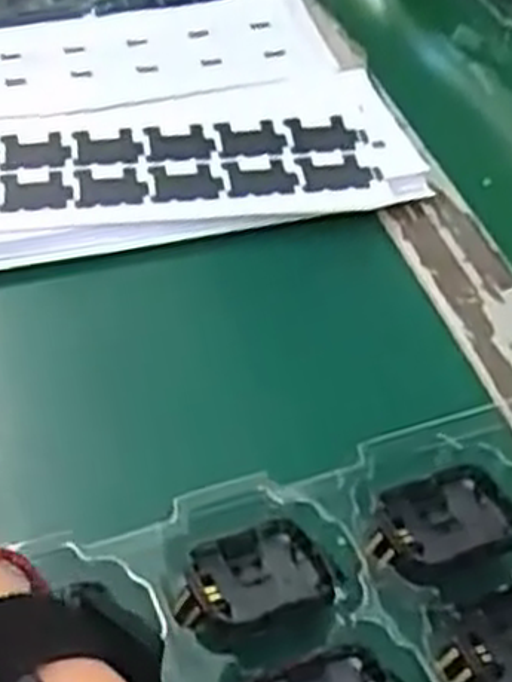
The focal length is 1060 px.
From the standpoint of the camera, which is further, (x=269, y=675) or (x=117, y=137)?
(x=117, y=137)

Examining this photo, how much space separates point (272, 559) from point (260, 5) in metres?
0.366

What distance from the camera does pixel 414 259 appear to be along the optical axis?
0.456 meters

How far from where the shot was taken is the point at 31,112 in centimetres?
50.6

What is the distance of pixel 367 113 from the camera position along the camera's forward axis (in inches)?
20.67

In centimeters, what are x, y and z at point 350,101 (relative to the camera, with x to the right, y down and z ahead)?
(4.4, -11.4, 52.6)

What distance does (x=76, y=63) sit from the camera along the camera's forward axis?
21.28 inches

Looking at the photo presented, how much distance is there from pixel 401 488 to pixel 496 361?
0.321 ft

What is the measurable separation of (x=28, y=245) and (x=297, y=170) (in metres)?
0.127

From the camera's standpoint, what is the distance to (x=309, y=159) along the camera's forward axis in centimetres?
49.1

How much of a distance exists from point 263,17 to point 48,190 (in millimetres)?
191

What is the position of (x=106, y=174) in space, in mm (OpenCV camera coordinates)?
(-68, -74, 477)

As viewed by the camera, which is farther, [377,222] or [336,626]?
[377,222]

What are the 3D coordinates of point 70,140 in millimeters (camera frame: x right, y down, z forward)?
(-86, -92, 490)

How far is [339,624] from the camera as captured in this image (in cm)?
30.5

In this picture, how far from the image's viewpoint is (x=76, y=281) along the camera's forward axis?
440 millimetres

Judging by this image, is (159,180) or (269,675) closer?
(269,675)

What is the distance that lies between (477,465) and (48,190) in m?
0.224

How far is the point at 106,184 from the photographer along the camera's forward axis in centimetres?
47.2

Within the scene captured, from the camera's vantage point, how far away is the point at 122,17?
57.2 centimetres

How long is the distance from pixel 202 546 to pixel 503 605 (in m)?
0.092
